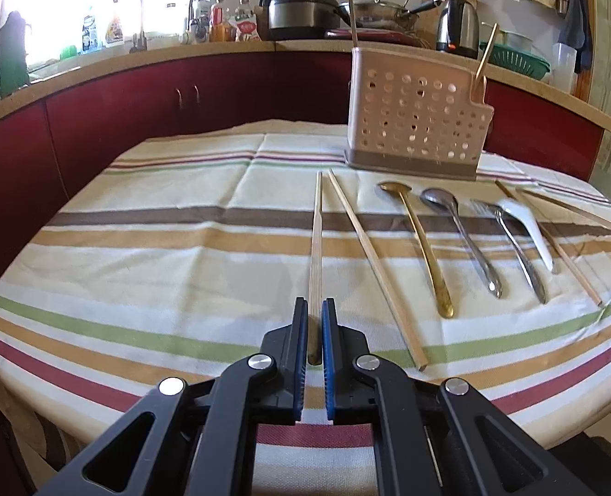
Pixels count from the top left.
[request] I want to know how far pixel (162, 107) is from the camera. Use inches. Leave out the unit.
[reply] 24.4
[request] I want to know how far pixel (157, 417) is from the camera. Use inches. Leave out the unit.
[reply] 2.0
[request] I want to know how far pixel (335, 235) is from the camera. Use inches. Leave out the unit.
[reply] 8.8
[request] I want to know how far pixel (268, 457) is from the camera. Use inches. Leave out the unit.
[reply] 3.9
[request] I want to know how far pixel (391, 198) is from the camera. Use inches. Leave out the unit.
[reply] 10.8
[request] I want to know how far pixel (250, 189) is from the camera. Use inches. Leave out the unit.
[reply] 11.0
